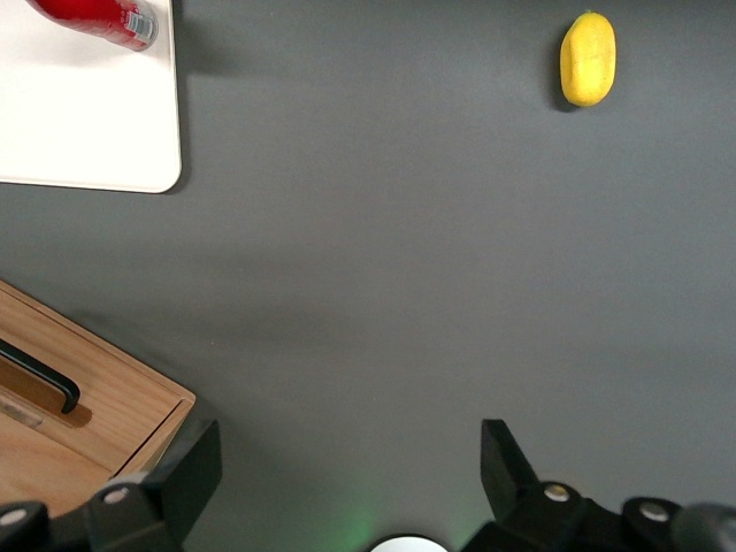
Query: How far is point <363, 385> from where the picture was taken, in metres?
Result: 0.592 metres
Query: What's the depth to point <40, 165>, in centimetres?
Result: 52.2 centimetres
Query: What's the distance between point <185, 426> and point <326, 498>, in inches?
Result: 9.0 inches
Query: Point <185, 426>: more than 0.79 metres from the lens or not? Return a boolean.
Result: false
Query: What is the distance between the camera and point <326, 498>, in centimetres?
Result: 64.9 centimetres
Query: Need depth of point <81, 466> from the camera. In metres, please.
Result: 0.434 metres
